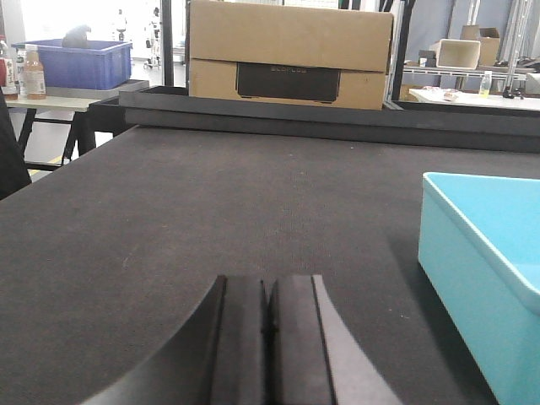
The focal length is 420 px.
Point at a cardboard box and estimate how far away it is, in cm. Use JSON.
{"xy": [257, 52], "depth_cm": 96.2}
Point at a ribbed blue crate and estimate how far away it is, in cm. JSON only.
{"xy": [478, 249], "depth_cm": 31.4}
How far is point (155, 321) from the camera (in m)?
0.35
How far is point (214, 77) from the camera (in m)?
0.98
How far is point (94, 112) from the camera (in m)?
1.39
